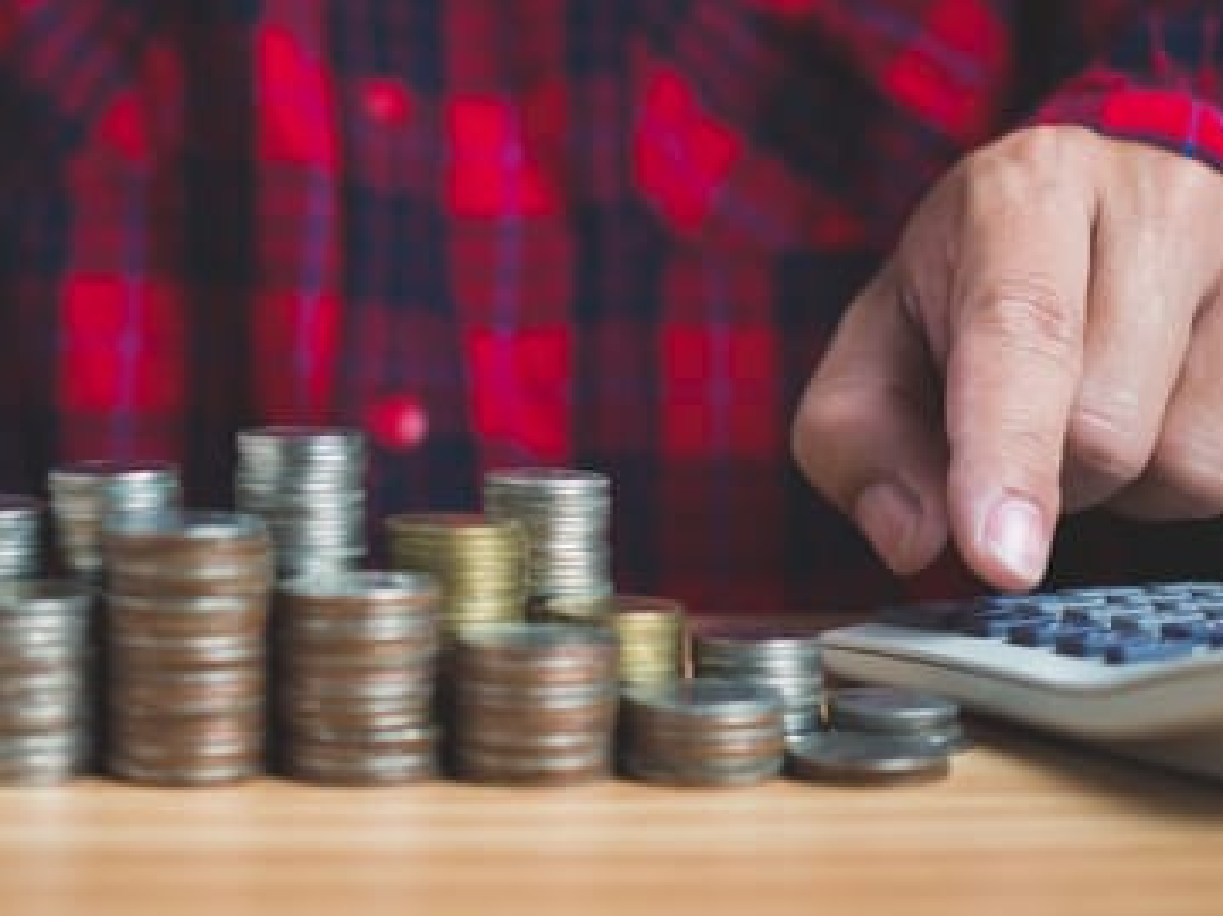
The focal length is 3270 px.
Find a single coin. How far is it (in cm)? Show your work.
Location: (863, 757)
Endpoints: (785, 754), (948, 761)
Size in pixels = √((948 − 785)² + (761 − 754)²) = 163 px
Physical size ≈ 2.4 cm
Distance = focal length × physical size ÷ size in pixels = 3270 × 2.4 ÷ 163 = 48.1 cm
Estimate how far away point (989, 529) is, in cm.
52.0
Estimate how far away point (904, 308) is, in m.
0.59
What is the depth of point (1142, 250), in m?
0.58
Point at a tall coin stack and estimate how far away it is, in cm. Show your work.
Location: (185, 645)
Endpoints: (182, 781), (192, 509)
Size in pixels = √((192 − 182)² + (781 − 509)²) = 272 px
Physical size ≈ 3.9 cm
Distance = focal length × physical size ÷ size in pixels = 3270 × 3.9 ÷ 272 = 46.9 cm
